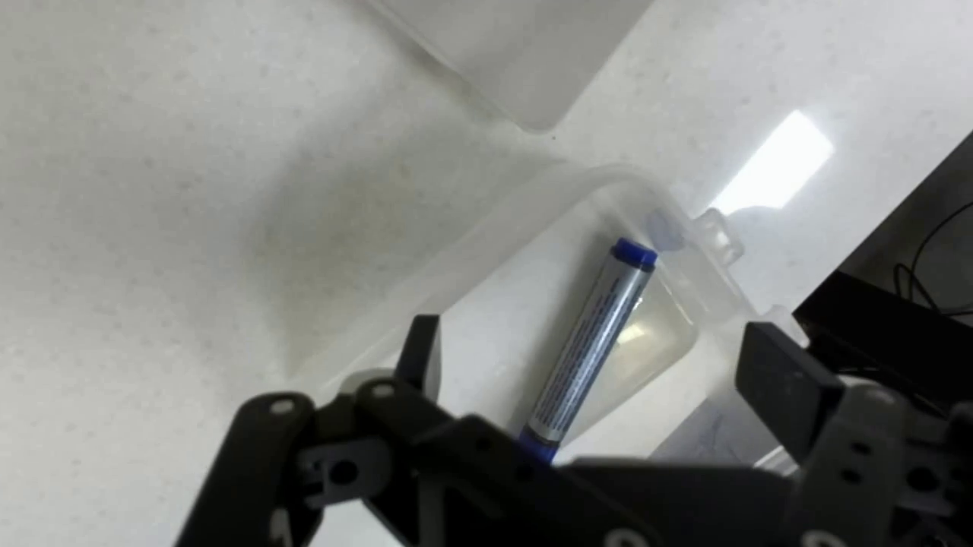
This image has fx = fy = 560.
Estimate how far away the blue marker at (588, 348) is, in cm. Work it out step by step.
Actual span ≈ 1.7 cm
Endpoints: (569, 339), (606, 357)
Span in pixels = sqrt((606 - 569)^2 + (357 - 339)^2) = 41 px
Distance = focal length * actual span / span in pixels = 560 * 1.7 / 41 = 23.2 cm
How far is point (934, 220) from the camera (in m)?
1.217
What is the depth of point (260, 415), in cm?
10.3
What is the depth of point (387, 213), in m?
0.223
